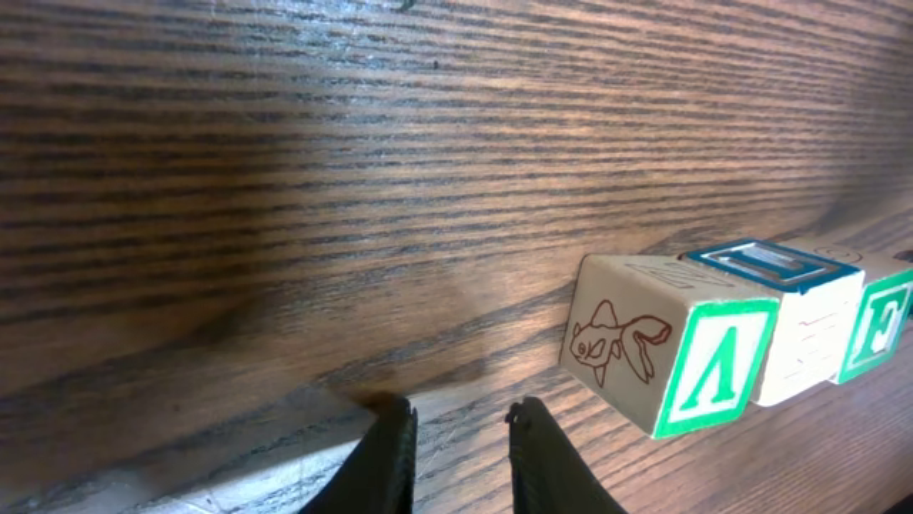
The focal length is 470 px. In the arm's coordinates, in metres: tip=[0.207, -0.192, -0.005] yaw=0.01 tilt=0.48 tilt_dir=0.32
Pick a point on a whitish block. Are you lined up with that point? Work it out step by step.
Whitish block: at (879, 319)
Where the gripper would land: (435, 398)
Error right in the image ≈ 0.115 m
Error up in the image ≈ 0.009 m
Image right, in the arm's axes = (cos(yaw), sin(yaw)) = (cos(0.01), sin(0.01)) = (1.000, 0.010)
Image up, in the arm's axes = (-sin(yaw), cos(yaw)) = (-0.010, 1.000)
Move = error right × image right + error up × image up = 0.115 × (1.000, 0.010) + 0.009 × (-0.010, 1.000) = (0.115, 0.010) m
Goal = tip + move = (0.207, -0.192) + (0.115, 0.010) = (0.322, -0.182) m
Length of the move = √(0.115² + 0.010²) = 0.115 m
Lined up (within 0.02 m)? 0.115 ≥ 0.02, so no
